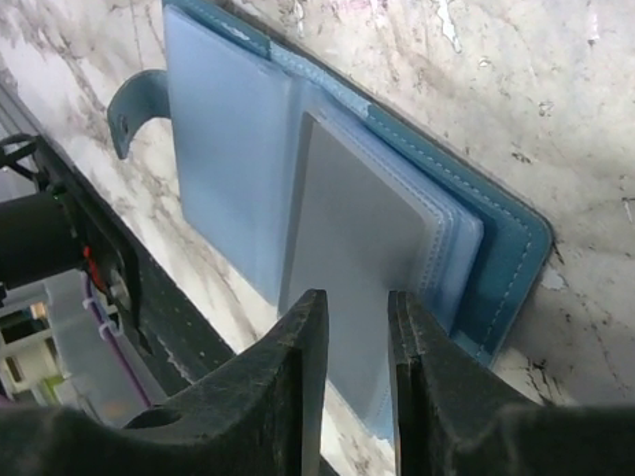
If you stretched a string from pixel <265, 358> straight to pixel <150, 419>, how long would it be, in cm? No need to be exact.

It comes to 3 cm.

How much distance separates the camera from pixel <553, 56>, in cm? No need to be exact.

Somewhere near 11 cm.

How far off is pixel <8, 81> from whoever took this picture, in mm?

About 551 mm.

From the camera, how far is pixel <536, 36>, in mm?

Roughly 109 mm.

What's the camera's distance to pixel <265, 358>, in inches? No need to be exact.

Around 4 in.

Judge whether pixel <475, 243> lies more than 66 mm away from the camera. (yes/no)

yes

